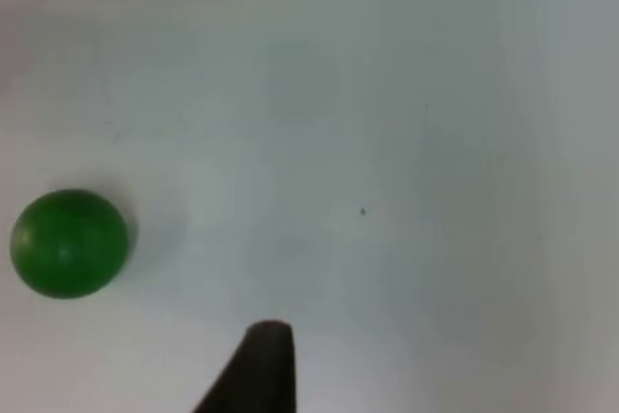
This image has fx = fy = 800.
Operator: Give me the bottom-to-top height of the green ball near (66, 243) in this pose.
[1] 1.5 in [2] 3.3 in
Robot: 1
